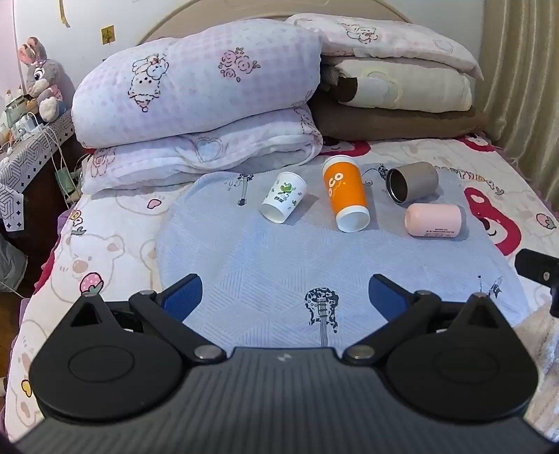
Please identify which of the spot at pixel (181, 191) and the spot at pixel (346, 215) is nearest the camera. The spot at pixel (346, 215), it seems.
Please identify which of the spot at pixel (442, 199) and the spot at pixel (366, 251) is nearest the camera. The spot at pixel (366, 251), it seems.
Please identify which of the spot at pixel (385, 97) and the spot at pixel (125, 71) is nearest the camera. The spot at pixel (125, 71), it seems.
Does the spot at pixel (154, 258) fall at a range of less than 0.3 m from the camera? No.
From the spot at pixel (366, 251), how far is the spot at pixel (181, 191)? I'd say 0.442 m.
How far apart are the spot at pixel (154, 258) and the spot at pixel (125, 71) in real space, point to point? The distance is about 0.429 m.
